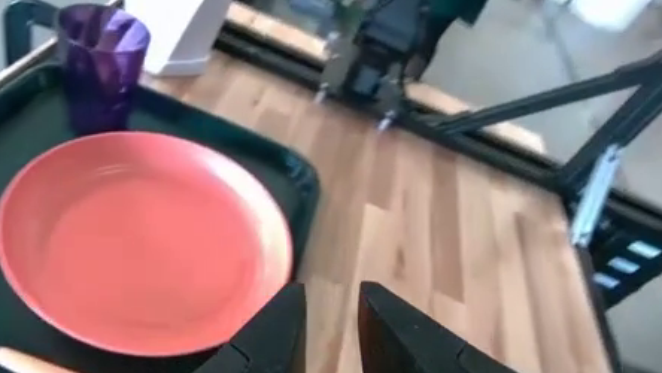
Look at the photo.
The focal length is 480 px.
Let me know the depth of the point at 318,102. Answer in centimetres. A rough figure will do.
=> 74 centimetres from the camera.
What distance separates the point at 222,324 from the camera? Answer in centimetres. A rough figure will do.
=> 38 centimetres or so.
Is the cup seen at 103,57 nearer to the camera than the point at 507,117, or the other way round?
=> The cup seen at 103,57 is closest.
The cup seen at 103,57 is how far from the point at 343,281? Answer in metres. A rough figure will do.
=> They're about 0.32 metres apart.
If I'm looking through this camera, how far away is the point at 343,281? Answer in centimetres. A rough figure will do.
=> It's about 50 centimetres away.
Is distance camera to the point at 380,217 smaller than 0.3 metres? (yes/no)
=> no
